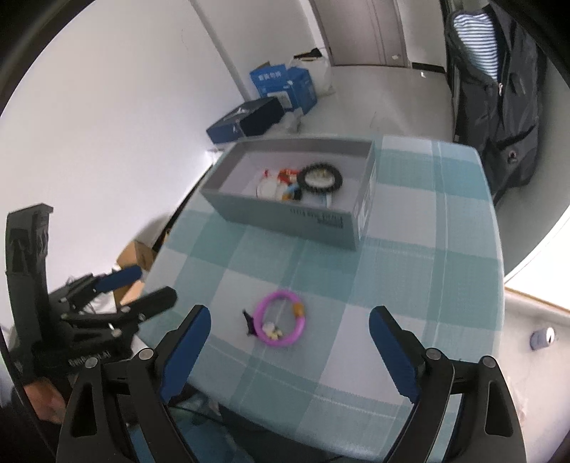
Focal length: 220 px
- How far from the camera would you say the spot at (440, 357) is in cm? Answer in JSON.
- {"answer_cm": 6.2}
- Kindly provide the distance between the spot at (154, 229) and the spot at (183, 354). Use cm. Answer in JSON.
- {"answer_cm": 103.4}
- Could you tell me how far apart the spot at (290, 317) and the spot at (246, 312) really are in cm? Answer in JSON.
- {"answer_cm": 4.1}
- From this vantage point, how far off is the spot at (249, 279) in cm? Answer in JSON.
- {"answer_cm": 23.2}
- Less than 10 cm between the lens and the spot at (183, 354)? Answer in JSON.
- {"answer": true}
- Which is further off, the spot at (246, 312) or the spot at (154, 229)? Answer in JSON.
- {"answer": "spot at (154, 229)"}
- The spot at (290, 317) is how far from the camera in cm? Answer in JSON.
- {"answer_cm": 19.8}
- Let me know the depth of the spot at (338, 104). Use cm. Answer in JSON.
- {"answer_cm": 120.1}
